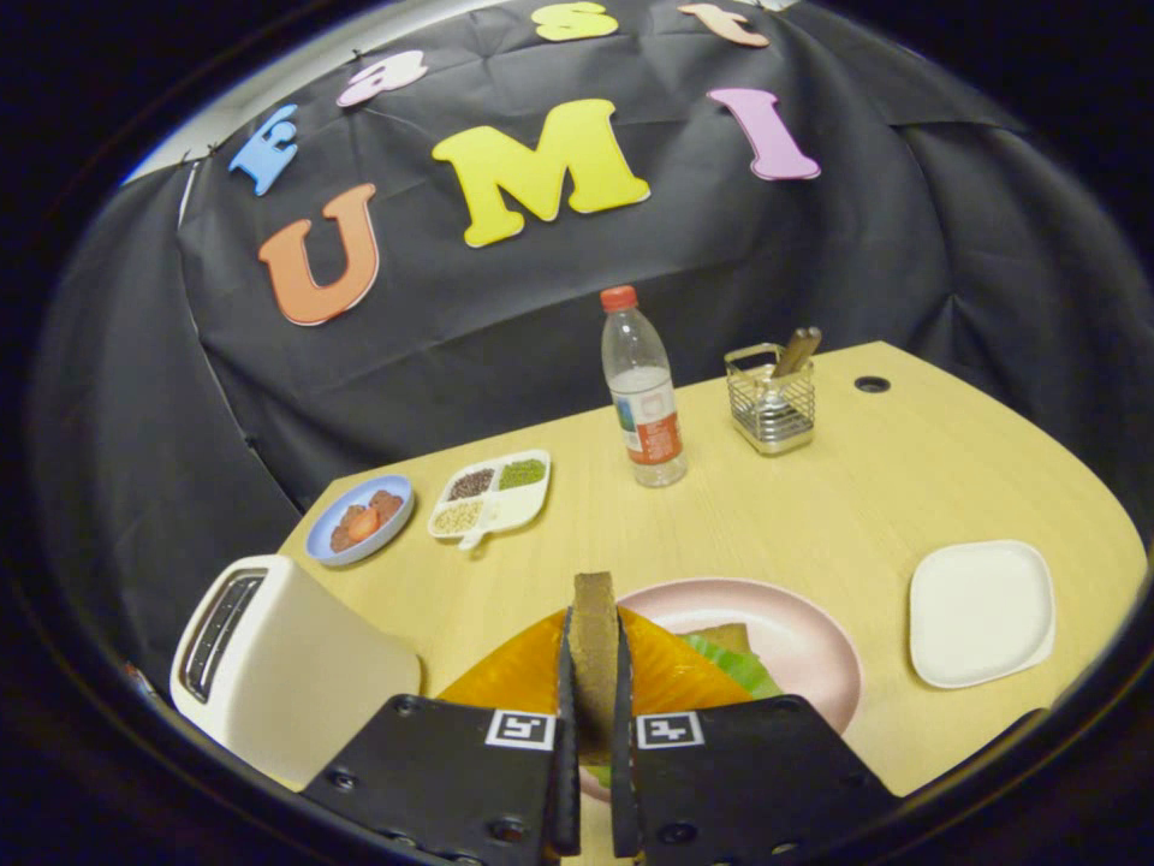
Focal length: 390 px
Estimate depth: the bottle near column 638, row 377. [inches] 13.4in
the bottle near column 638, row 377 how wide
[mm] 56mm
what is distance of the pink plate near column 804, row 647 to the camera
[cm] 19.1cm
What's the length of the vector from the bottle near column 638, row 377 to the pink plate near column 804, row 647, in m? 0.282m
